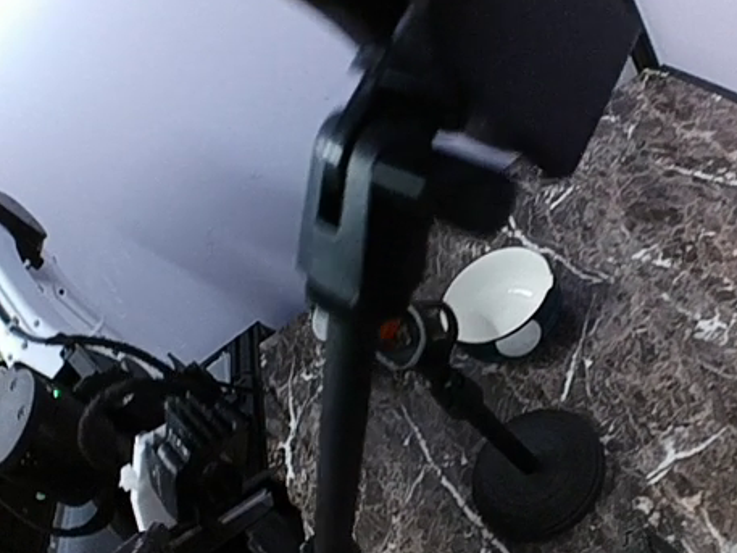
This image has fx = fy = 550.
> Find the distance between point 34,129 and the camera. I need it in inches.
Roughly 24.7 in.
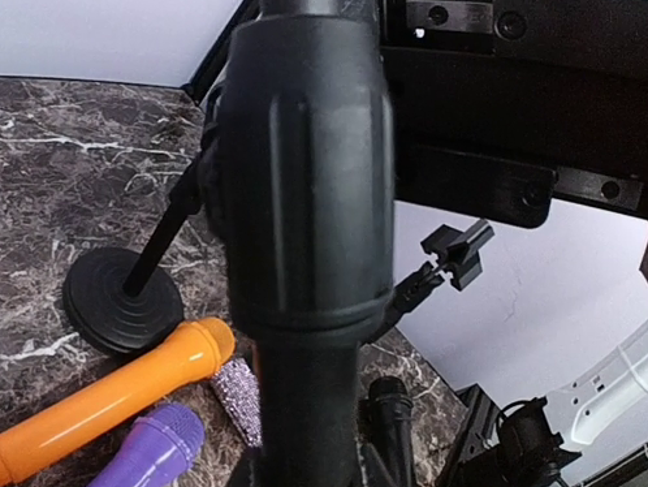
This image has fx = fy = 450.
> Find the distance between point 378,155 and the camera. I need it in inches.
Roughly 2.1 in.
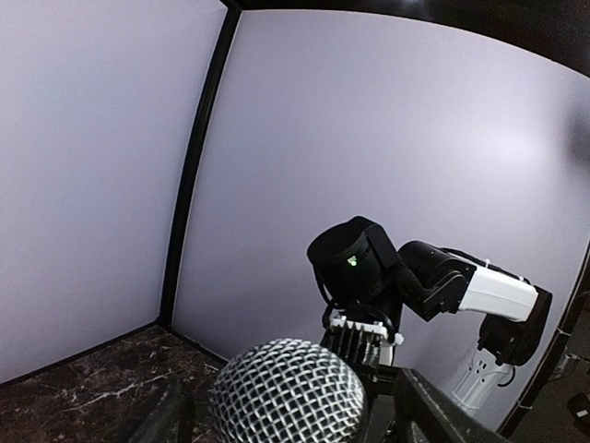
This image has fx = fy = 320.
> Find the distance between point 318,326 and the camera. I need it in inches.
Roughly 29.2 in.
